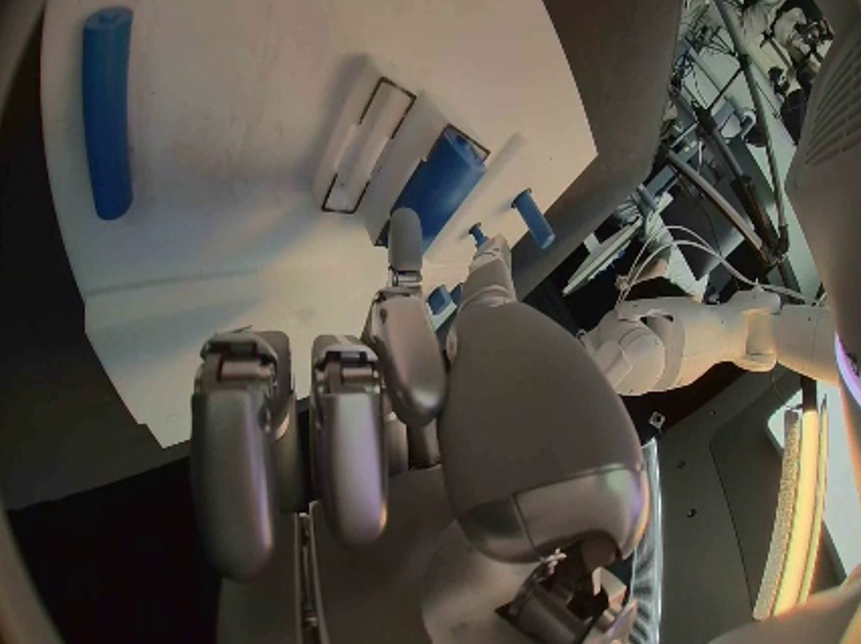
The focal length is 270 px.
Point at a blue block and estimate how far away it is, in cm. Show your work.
Pixel: (439, 186)
Edge pixels: (416, 170), (460, 203)
Size in the image = sqrt((460 - 416)^2 + (203 - 170)^2) = 55 px
Physical size: about 2.5 cm
Depth = focal length * physical size / size in the image = 270 * 2.5 / 55 = 12.3 cm
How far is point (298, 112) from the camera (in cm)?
8.2
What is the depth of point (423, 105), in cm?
9.9
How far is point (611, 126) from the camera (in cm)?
23.9
